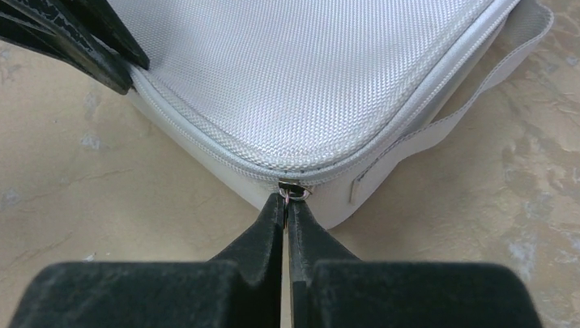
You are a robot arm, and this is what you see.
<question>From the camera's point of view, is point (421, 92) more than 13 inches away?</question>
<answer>No</answer>
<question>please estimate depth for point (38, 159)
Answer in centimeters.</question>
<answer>Approx. 26.3 centimeters</answer>
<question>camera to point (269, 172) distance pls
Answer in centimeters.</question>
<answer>Approx. 13.1 centimeters</answer>
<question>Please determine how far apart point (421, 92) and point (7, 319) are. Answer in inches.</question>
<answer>Approx. 10.8 inches</answer>
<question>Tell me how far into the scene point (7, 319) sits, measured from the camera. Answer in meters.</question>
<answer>Approx. 0.219 meters</answer>
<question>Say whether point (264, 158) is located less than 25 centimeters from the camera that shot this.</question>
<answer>Yes</answer>
